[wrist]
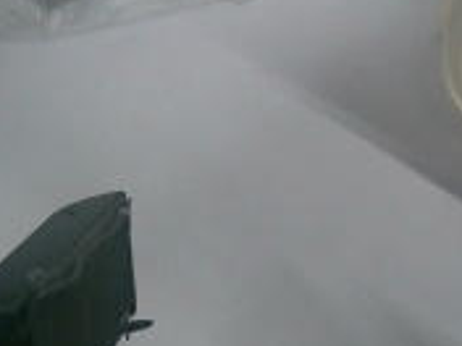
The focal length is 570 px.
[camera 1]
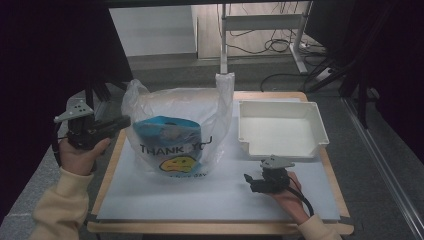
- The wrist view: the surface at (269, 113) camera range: 169 mm
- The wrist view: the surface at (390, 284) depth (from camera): 134 mm
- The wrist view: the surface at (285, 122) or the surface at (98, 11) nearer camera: The surface at (285, 122)
